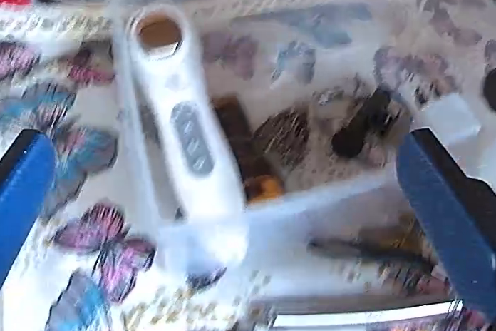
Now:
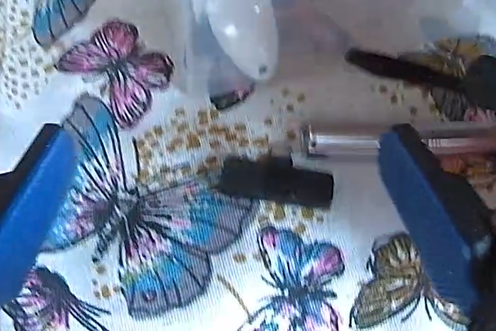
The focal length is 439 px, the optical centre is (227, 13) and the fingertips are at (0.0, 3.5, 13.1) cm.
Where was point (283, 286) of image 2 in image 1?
out of view
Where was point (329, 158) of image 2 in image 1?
[289, 329]
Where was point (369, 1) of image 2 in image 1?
[333, 190]
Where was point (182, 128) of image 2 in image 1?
[162, 305]
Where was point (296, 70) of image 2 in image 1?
[262, 255]
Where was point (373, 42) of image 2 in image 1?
[336, 224]
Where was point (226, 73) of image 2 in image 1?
[201, 257]
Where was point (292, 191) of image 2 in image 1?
out of view
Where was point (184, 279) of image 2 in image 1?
out of view
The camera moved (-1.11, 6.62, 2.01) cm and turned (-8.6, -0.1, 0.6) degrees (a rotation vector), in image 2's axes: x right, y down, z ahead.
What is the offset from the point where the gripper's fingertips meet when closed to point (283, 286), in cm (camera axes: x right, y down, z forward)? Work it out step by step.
Match in image 1: out of view, so can't triangulate
Estimated depth ≈ 13.4 cm
Right of the camera ≈ 2.0 cm
Down from the camera ≈ 9.7 cm
Offset = (right, down, depth) − fingertips = (2.0, 9.7, 13.4) − (0.0, 3.5, 13.1) = (2.0, 6.2, 0.3) cm
Would the fingertips close on that exact spot? no
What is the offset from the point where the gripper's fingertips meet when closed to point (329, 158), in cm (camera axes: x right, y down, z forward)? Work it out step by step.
Match in image 1: (289, 329)
Lens distortion: too large to triangulate
Estimated depth ≈ 17.1 cm
Right of the camera ≈ 4.2 cm
Down from the camera ≈ 6.0 cm
Offset = (right, down, depth) − fingertips = (4.2, 6.0, 17.1) − (0.0, 3.5, 13.1) = (4.2, 2.5, 4.0) cm
Would the fingertips close on that exact spot? no
